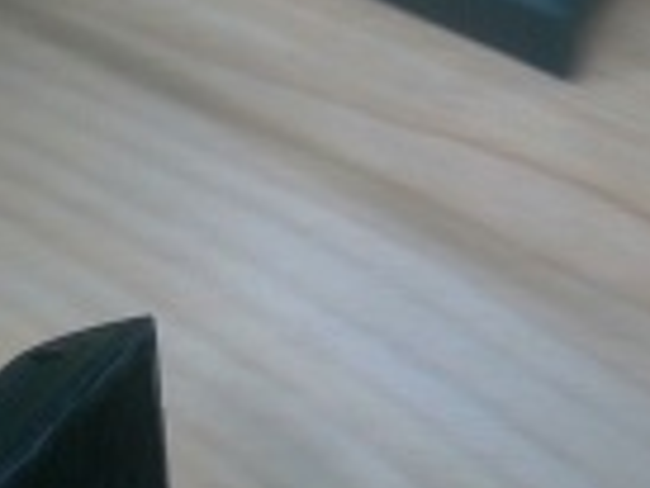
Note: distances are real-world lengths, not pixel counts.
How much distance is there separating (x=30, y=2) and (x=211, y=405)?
0.321ft

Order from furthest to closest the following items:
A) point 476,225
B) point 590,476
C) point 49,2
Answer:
point 49,2
point 476,225
point 590,476

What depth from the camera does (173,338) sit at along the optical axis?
15.4 cm

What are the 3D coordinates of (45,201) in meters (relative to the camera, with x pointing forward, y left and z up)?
(0.174, 0.044, 0.006)

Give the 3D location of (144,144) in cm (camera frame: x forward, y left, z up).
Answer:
(17.9, 2.9, 1.6)

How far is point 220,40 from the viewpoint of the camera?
0.631 feet

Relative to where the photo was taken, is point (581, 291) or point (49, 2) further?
point (49, 2)

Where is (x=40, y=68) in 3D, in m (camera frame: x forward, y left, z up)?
(0.194, 0.049, 0.030)

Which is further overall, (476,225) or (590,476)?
(476,225)

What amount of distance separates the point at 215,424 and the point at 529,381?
1.73 inches

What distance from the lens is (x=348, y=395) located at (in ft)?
0.472

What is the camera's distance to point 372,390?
0.144m

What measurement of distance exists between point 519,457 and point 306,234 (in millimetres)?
50

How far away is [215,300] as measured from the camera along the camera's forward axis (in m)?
0.157

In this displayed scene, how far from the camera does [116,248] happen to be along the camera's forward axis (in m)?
0.166

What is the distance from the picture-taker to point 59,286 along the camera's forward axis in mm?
163

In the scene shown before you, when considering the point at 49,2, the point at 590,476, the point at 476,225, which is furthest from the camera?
the point at 49,2

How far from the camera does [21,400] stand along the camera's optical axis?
8.0 centimetres

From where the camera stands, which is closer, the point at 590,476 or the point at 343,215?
the point at 590,476

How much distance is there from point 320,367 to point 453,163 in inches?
1.67

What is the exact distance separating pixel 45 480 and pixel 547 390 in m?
0.082

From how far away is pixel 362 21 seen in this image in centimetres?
19.1

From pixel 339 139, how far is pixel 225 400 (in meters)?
0.051
